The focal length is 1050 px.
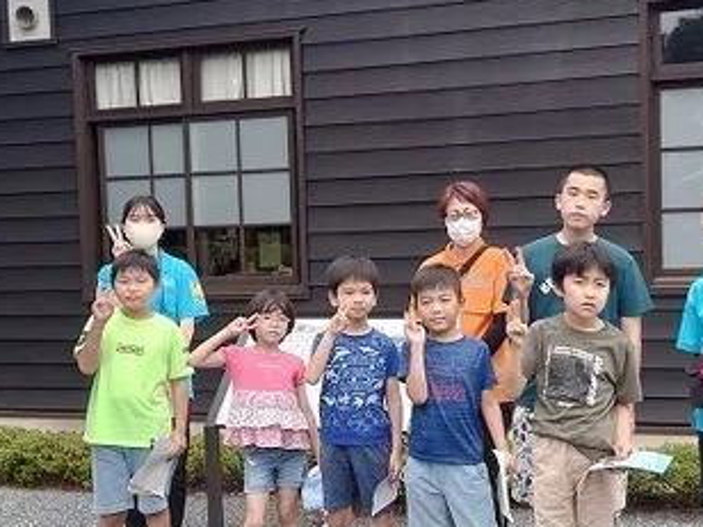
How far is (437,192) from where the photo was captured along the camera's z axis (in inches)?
270

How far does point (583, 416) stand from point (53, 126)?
5699 millimetres

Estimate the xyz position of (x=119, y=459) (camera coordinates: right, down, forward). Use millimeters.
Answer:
(-872, 741, 3959)

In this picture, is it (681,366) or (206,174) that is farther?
(206,174)

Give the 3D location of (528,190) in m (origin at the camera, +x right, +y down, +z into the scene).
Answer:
(1.13, -0.46, 6.66)

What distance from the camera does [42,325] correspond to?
7.85 m

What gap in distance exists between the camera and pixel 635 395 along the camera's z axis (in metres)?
3.19

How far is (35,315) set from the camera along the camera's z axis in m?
7.86

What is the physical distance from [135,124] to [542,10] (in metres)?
3.01

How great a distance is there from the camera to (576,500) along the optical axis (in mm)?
3127

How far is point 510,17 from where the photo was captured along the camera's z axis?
262 inches

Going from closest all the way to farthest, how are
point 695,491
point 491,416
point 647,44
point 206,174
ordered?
point 491,416 < point 695,491 < point 647,44 < point 206,174

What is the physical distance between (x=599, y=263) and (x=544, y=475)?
0.67 m

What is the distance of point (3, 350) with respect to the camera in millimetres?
7945

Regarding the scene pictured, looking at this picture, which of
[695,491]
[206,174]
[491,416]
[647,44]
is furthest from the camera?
[206,174]

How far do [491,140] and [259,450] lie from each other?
3.46 meters

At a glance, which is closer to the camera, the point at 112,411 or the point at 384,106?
the point at 112,411

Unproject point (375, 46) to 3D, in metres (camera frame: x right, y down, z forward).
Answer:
(0.16, -1.44, 7.01)

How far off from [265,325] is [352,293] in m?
0.51

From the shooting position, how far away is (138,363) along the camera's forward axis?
398cm

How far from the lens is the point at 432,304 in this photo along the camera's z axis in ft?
11.2

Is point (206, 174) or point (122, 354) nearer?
point (122, 354)

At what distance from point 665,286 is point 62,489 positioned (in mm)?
3718
